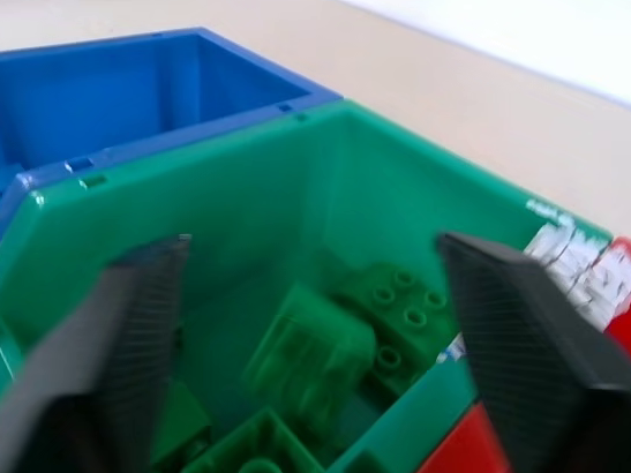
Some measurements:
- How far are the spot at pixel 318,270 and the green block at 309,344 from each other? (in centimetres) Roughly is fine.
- 7 centimeters
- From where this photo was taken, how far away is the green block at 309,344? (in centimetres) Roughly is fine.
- 16 centimeters
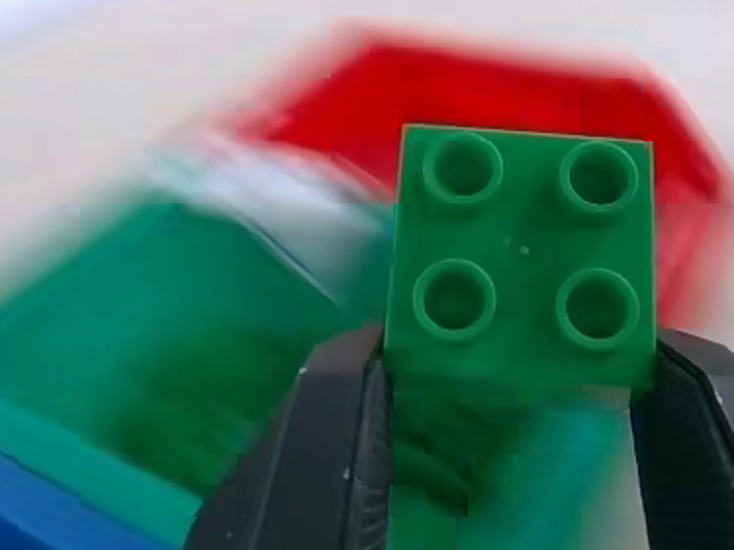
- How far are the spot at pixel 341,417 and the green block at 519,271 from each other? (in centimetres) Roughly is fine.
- 3 centimeters
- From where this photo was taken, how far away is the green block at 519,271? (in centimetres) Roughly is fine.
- 9 centimeters
